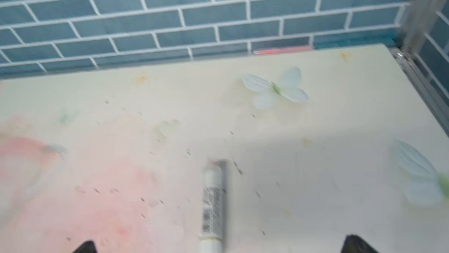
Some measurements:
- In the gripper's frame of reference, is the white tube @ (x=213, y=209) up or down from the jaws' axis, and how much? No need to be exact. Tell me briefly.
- Shift 0.13 m down.
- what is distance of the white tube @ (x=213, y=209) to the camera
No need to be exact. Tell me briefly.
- That's 0.28 m.
